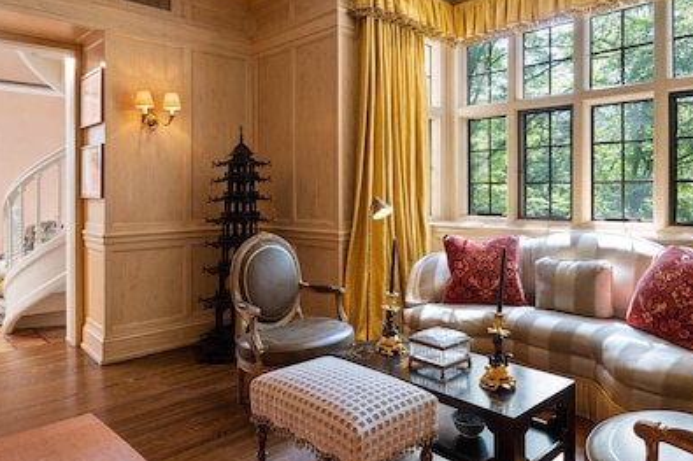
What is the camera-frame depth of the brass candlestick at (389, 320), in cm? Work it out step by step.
Edge pixels: (397, 292), (386, 356)
Real span across the line of sight ≈ 32.1 cm
Span in pixels = √((397 − 386)² + (356 − 292)²) = 65 px
Focal length ≈ 520 px
Depth = focal length × real span ÷ span in pixels = 520 × 32.1 ÷ 65 = 256.8 cm
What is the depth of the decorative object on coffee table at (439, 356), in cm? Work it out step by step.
Edge pixels: (408, 353), (471, 353)
Real span across the line of sight ≈ 28.4 cm
Span in pixels = 471 − 408 = 63 px
Depth = focal length × real span ÷ span in pixels = 520 × 28.4 ÷ 63 = 234.4 cm
